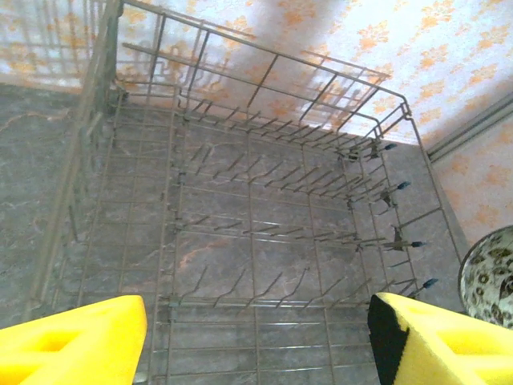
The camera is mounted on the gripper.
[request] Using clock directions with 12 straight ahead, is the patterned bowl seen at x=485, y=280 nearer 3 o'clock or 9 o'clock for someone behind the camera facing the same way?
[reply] 3 o'clock
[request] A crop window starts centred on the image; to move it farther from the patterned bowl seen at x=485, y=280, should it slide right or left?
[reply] Left
